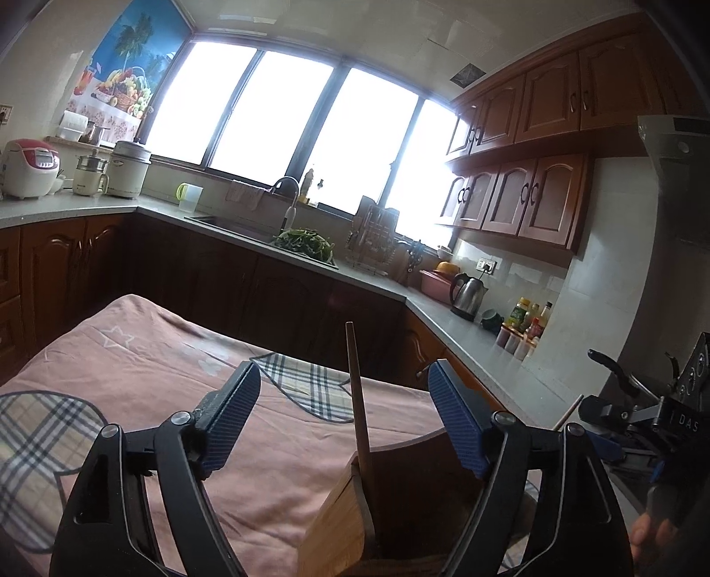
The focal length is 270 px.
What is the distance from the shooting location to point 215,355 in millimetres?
395

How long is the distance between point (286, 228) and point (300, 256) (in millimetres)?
403

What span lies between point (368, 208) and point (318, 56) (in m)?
1.36

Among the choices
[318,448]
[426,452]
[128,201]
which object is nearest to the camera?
[426,452]

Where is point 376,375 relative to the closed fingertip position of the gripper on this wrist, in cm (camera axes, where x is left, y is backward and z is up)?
(-17.1, -118.0, -38.1)

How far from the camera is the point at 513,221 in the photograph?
3.415ft

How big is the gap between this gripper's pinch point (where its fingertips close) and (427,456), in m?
0.09

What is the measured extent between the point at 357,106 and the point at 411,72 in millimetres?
511

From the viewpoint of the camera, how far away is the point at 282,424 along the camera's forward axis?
314 mm

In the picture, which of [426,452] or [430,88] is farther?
[430,88]

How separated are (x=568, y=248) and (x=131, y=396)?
1.18 meters

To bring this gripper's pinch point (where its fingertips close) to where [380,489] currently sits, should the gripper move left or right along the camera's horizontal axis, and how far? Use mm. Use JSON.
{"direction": "right", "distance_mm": 24}

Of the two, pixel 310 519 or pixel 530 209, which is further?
pixel 530 209

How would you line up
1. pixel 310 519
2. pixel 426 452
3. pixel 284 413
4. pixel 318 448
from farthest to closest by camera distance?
pixel 284 413 > pixel 318 448 > pixel 310 519 > pixel 426 452

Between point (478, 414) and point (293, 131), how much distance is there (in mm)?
2078

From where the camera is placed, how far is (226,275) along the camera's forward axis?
1.18 metres

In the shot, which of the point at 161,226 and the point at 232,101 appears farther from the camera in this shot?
the point at 232,101

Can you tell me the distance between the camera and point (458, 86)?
1428 millimetres

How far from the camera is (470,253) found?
70.68 inches

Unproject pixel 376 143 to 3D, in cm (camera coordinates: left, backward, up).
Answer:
(-26.2, -181.5, 109.9)

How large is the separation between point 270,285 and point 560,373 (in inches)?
48.03

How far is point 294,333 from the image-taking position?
130.0cm

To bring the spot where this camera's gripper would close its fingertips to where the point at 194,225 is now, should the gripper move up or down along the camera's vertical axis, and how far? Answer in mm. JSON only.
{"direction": "up", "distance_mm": 333}

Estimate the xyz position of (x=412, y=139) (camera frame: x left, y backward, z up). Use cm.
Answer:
(-54.1, -182.8, 116.9)

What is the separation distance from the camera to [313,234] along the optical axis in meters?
1.47

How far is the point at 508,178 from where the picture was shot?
44.85 inches

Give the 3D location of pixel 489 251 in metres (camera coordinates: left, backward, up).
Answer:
(-0.963, -1.593, 0.257)
